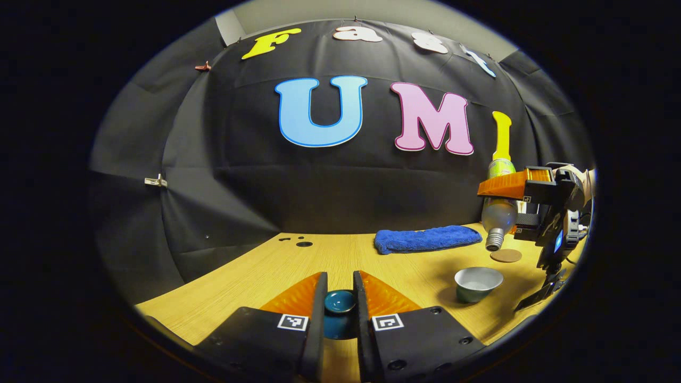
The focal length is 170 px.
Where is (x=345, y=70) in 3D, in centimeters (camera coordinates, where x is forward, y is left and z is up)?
(49.8, -0.5, 54.6)

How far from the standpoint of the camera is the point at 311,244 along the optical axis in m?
0.574

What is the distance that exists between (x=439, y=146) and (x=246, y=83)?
82.9cm

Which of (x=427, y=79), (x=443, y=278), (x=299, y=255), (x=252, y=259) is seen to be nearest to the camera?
(x=443, y=278)

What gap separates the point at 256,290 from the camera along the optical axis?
23.5 cm

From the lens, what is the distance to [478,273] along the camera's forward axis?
19.4 centimetres

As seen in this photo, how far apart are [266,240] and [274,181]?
290mm

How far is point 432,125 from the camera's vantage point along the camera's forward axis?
553 mm

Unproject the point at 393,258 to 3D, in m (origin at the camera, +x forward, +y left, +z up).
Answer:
(0.426, -0.135, -0.196)

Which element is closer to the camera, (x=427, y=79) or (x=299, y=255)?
(x=299, y=255)

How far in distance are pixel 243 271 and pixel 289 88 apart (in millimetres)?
670

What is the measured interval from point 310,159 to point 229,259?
545 millimetres

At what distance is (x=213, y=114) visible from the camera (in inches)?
18.48

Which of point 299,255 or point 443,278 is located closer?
point 443,278

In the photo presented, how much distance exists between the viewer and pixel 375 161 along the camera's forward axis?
0.597 m

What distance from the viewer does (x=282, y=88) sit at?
0.493 meters

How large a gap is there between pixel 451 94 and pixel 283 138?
2.406 feet

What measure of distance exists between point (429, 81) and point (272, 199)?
0.861 meters

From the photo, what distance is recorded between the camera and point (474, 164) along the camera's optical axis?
1.951 ft

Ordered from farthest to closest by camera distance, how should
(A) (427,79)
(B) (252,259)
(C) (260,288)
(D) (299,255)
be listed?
(A) (427,79)
(D) (299,255)
(B) (252,259)
(C) (260,288)

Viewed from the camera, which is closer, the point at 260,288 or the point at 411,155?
the point at 260,288

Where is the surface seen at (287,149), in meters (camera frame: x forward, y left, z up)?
(0.563, 0.201, 0.183)

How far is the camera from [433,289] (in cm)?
23.8
